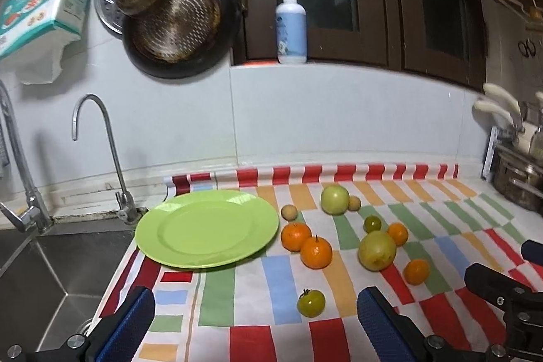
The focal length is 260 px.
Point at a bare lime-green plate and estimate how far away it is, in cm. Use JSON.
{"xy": [211, 228], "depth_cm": 38.8}
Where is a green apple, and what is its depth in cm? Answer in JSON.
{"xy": [336, 196], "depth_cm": 39.3}
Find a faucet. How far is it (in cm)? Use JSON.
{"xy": [38, 216], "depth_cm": 43.5}
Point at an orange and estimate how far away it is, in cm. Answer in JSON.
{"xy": [416, 271], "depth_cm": 25.4}
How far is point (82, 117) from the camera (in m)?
0.437
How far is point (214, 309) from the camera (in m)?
0.259
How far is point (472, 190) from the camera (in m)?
0.444
